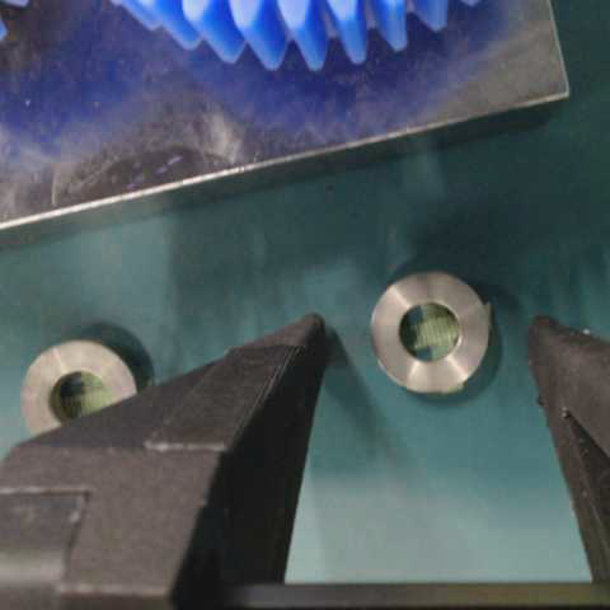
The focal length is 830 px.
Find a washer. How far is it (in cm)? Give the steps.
Position in the image: (432, 329)
Edge pixels: (430, 272), (430, 393)
Size in the image = 393 - 272 = 121 px
Physical size ≈ 2.5 cm
Distance = focal length * physical size / size in the image = 830 * 2.5 / 121 = 17.1 cm
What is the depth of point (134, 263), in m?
0.17
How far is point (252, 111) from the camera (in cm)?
15.3
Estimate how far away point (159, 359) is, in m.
0.18
